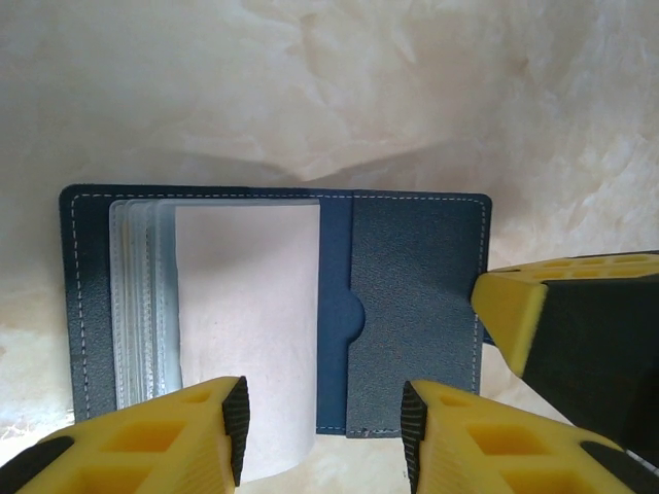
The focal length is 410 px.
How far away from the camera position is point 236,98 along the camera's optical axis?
0.461 ft

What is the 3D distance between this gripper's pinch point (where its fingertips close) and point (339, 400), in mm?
80

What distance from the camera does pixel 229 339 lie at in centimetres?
12.5

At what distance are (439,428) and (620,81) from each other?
0.316 m

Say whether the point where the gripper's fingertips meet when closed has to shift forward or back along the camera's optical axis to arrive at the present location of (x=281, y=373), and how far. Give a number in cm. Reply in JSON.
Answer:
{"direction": "forward", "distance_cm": 4.3}

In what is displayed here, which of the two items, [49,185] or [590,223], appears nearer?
[49,185]

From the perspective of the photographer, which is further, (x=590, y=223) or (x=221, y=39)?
(x=590, y=223)

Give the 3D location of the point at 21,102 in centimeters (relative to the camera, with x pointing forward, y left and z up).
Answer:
(11.0, 8.3, 4.1)

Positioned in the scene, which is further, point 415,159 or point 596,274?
point 415,159

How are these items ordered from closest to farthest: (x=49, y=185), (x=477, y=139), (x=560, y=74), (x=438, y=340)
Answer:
(x=49, y=185) → (x=438, y=340) → (x=477, y=139) → (x=560, y=74)

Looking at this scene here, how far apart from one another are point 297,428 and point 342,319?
45 mm

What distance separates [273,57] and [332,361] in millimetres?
119

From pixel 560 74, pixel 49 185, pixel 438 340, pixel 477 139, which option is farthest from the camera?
pixel 560 74

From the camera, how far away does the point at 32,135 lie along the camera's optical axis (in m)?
0.112

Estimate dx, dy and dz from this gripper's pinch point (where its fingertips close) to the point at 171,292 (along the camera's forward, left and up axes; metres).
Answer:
(0.027, 0.046, 0.022)

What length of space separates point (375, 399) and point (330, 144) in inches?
4.22

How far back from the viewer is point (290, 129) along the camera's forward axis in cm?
15.3

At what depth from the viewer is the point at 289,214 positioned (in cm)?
13.1

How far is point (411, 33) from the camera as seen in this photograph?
6.93 inches

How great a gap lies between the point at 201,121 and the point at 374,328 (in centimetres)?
10.3

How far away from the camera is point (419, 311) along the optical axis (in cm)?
16.9

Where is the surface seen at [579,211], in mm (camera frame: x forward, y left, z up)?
(274, -175, 27)

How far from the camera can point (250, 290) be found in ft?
0.414

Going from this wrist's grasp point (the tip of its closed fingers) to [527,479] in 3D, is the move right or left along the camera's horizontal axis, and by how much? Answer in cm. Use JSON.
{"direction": "right", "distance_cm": 2.9}

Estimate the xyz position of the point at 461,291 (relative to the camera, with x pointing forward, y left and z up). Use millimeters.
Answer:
(170, -58, -17)

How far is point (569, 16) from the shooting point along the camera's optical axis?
0.235 metres

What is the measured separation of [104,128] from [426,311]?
13.5cm
